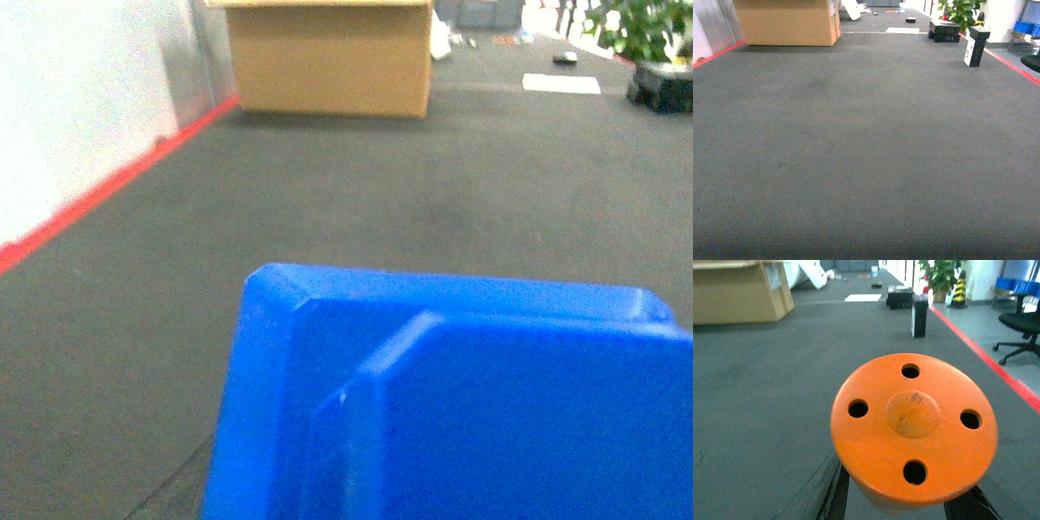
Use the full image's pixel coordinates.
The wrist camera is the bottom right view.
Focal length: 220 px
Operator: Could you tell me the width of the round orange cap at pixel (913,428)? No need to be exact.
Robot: 0.05 m.
